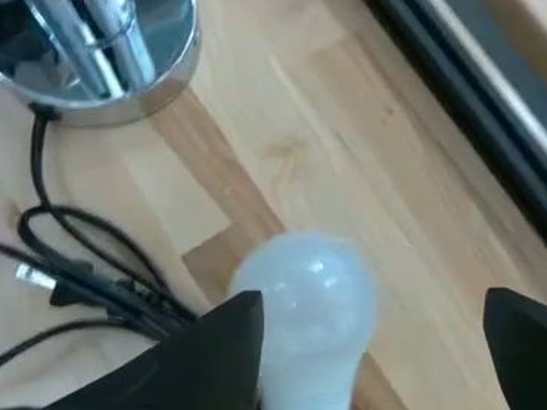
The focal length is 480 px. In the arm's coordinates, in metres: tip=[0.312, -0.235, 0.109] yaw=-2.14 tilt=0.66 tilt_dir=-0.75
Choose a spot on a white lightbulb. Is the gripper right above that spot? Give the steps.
White lightbulb: pixel (307, 317)
Where the gripper would land: (348, 326)
Gap right in the picture ≈ -0.014 m
Gap up in the picture ≈ 0.002 m
Picture right, in the arm's axes = (cos(yaw), sin(yaw)) = (cos(-2.14), sin(-2.14)) = (-0.539, -0.842)
Picture up, in the arm's axes = (-sin(yaw), cos(yaw)) = (0.842, -0.539)
Move = gap right × picture right + gap up × picture up = -0.014 × (-0.539, -0.842) + 0.002 × (0.842, -0.539) = (0.009, 0.011) m
Target = tip + move = (0.312, -0.235) + (0.009, 0.011) = (0.321, -0.224) m
Length of the move = √(0.009² + 0.011²) = 0.014 m
Lined up (within 0.02 m)? 0.014 < 0.02, so yes
